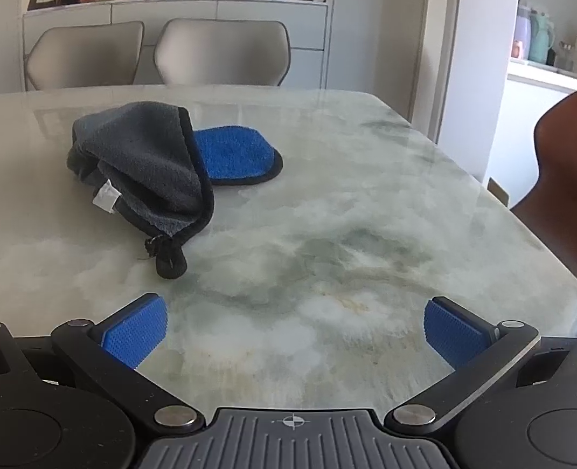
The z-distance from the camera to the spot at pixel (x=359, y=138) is 513 mm.
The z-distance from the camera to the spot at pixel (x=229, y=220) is 310 mm.
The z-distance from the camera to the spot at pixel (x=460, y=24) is 1159 mm.
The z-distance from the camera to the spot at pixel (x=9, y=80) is 1323 mm.
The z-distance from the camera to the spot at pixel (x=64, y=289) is 222 mm.
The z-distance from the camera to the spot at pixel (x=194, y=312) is 219 mm.
